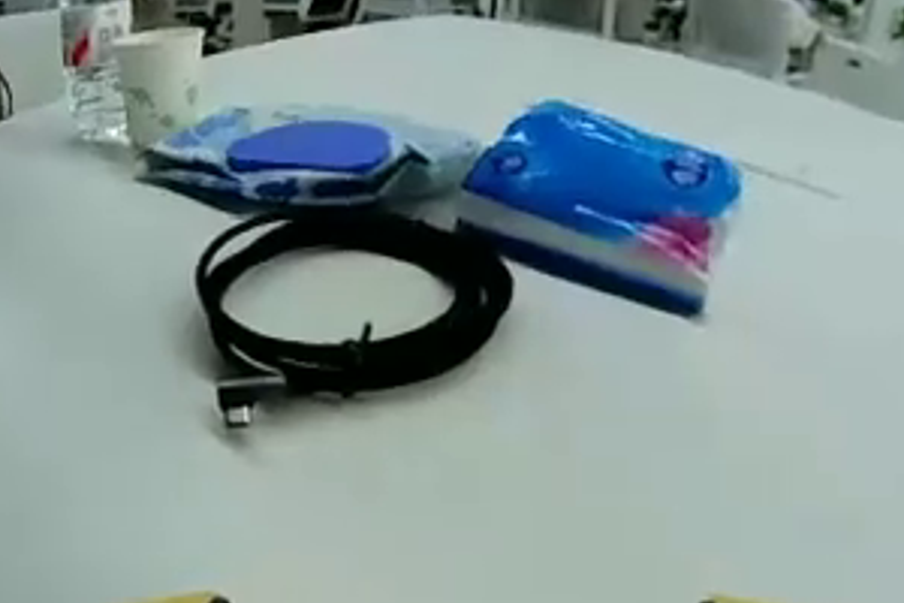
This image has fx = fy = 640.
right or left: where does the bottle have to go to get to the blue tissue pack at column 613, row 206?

right

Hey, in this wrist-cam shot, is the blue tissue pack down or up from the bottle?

down

